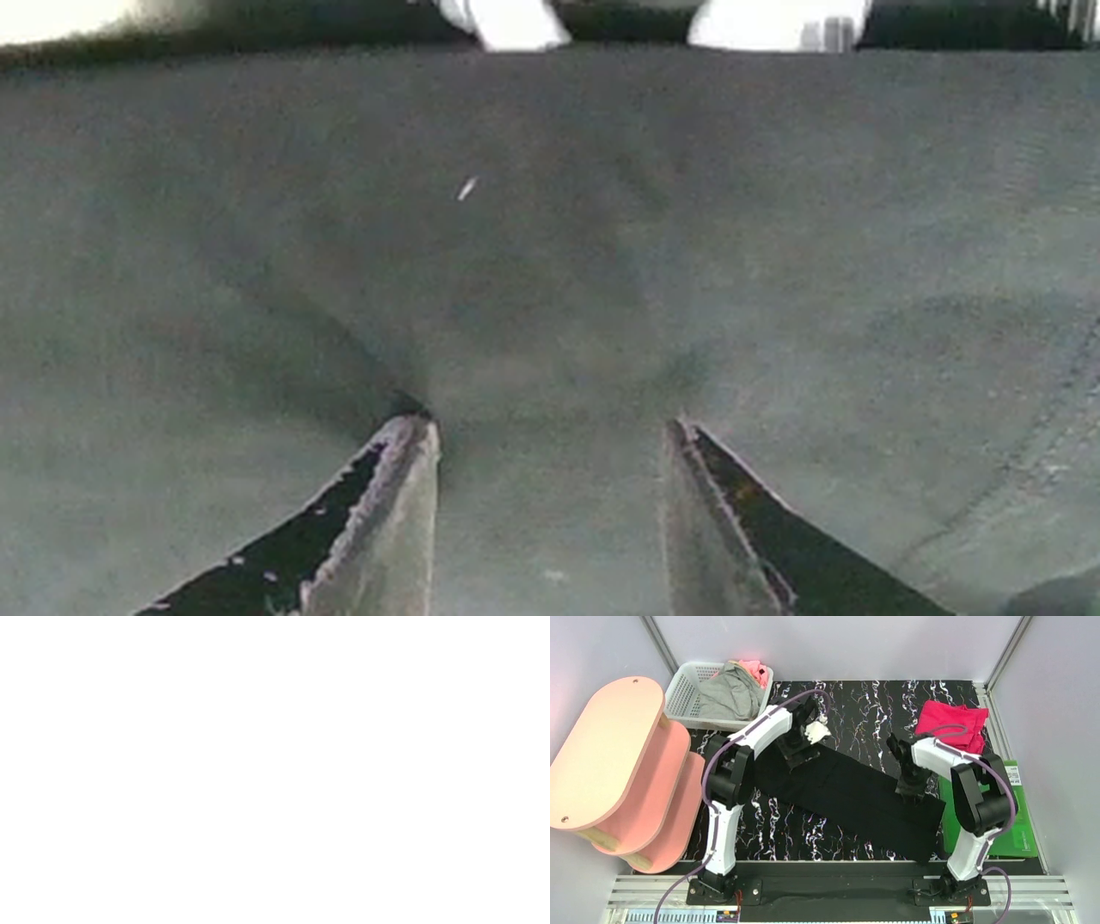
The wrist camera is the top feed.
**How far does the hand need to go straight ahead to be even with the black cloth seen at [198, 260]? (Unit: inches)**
0.3 inches.

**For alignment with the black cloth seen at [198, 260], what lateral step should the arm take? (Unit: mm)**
Left 40 millimeters.

